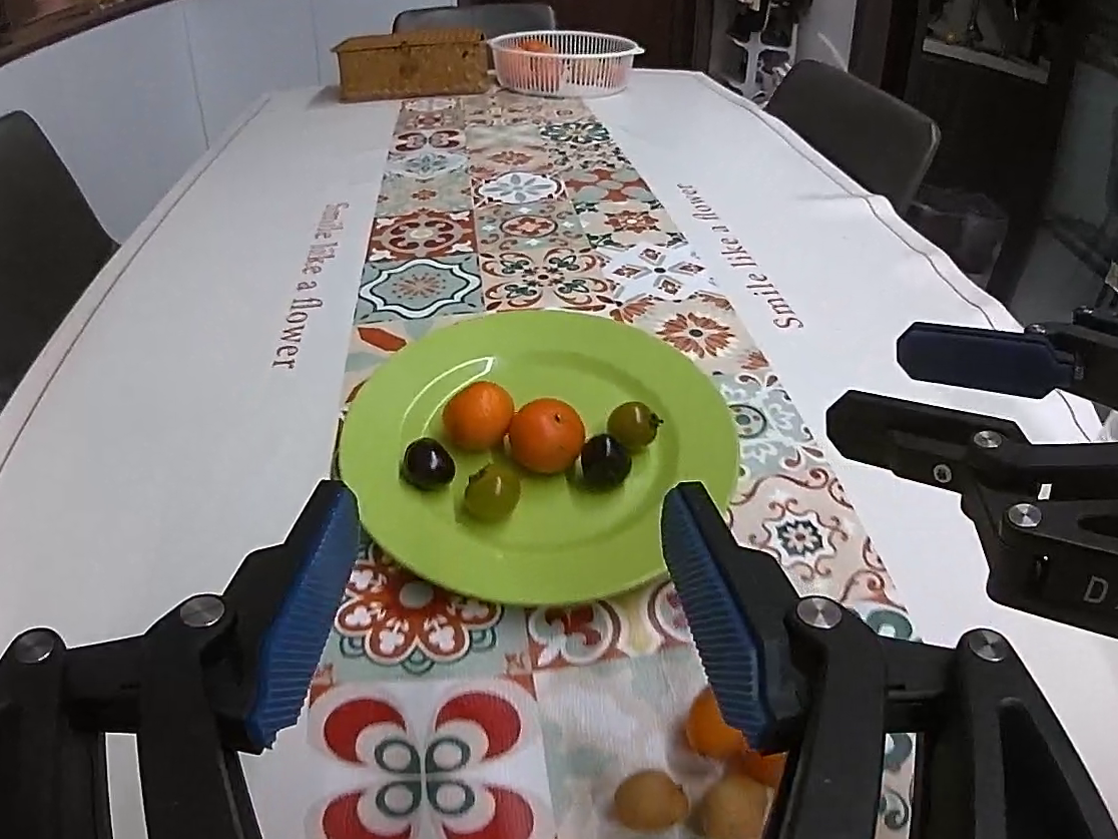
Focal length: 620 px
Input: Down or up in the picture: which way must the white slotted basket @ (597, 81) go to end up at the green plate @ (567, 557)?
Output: Down
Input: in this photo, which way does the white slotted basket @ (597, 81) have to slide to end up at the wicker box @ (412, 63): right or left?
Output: Left
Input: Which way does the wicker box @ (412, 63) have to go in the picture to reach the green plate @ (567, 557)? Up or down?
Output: Down
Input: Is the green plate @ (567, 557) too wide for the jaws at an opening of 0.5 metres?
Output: No
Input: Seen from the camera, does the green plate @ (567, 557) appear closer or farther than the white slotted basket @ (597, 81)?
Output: Closer
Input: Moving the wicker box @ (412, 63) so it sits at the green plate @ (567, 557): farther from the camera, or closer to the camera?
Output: Closer
